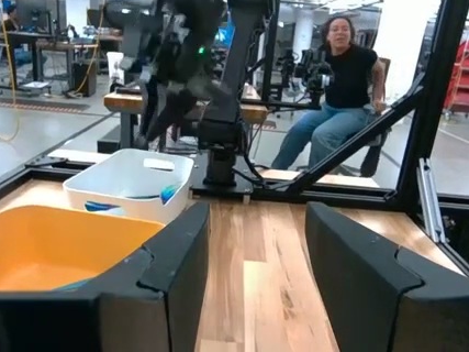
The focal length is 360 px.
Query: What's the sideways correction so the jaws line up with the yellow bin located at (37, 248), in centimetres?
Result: left by 24.2
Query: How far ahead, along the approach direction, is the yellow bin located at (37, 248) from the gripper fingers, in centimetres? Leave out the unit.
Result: 26.6
